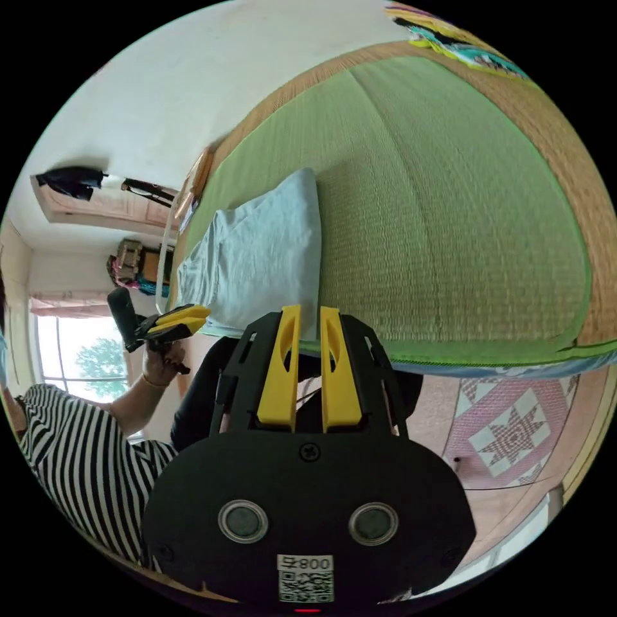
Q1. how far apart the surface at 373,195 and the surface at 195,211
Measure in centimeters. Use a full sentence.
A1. A straight line from the surface at 373,195 to the surface at 195,211 would be 112.2 centimeters long.

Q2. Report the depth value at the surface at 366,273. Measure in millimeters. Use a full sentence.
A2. Relative to the camera, the surface at 366,273 sits at a depth of 228 millimeters.

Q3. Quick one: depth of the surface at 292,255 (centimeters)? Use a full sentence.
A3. The distance from the camera to the surface at 292,255 is 29.7 centimeters.

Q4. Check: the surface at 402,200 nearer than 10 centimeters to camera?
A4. no

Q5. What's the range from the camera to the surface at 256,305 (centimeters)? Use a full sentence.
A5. The estimated depth of the surface at 256,305 from the camera is 35.4 centimeters.

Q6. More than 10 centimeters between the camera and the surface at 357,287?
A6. yes

